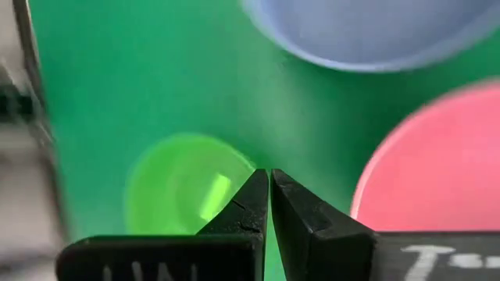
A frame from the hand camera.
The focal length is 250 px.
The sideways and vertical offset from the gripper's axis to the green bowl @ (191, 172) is 2.5 inches to the left and 2.3 inches down.
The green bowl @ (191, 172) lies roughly 5.8 inches from the fingertips.
